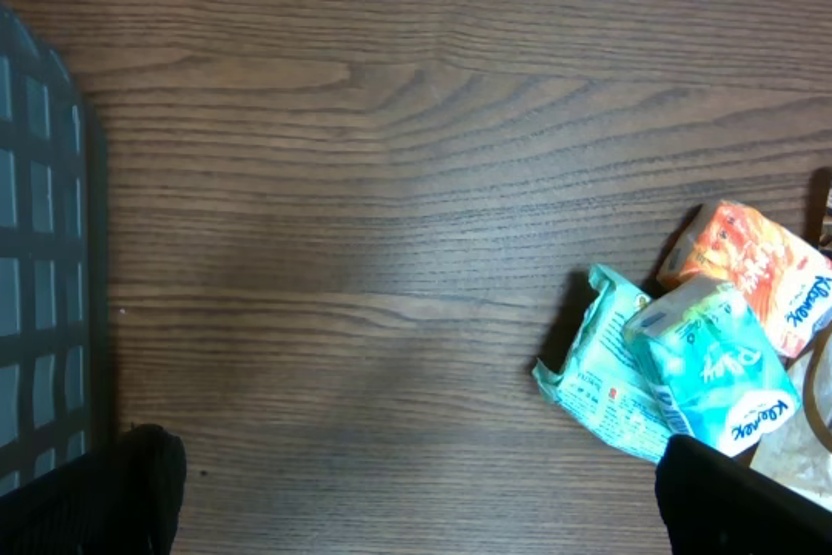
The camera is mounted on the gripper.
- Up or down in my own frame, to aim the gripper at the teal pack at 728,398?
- Down.
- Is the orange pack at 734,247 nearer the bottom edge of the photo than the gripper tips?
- No.
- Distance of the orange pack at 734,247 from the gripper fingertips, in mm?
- 230 mm.
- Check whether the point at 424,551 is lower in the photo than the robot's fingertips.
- Yes.
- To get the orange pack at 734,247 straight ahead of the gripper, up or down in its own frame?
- Down.
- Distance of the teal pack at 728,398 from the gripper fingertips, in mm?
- 191 mm.
